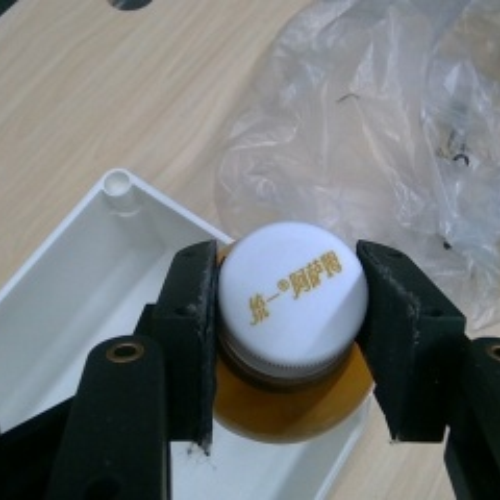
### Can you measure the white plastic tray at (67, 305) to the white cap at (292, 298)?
0.252m

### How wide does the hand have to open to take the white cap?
0.030m

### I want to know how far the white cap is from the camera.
0.090m

